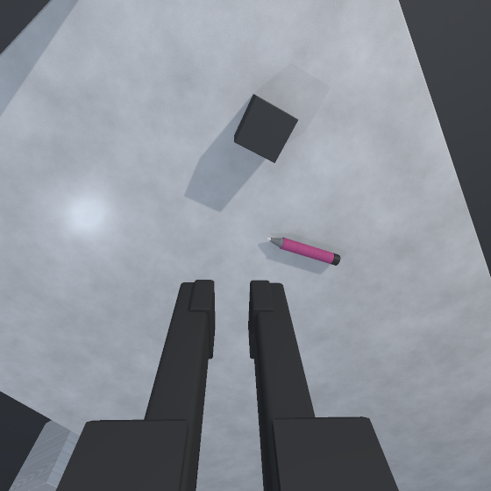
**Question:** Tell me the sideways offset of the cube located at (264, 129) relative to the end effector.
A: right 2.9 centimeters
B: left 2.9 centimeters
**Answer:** A

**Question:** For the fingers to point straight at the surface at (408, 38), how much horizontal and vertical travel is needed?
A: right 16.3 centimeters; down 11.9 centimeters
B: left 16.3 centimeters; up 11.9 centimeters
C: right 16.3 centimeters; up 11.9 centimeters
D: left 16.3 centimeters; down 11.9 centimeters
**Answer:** C

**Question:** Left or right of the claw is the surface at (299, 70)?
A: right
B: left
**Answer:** A

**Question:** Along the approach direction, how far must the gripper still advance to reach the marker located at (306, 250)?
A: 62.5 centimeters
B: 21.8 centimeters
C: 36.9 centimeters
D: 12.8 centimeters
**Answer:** B

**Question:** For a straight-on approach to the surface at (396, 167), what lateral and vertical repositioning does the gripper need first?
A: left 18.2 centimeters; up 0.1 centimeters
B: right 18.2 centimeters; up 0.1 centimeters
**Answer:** B

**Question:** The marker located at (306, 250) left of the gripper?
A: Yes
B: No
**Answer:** B

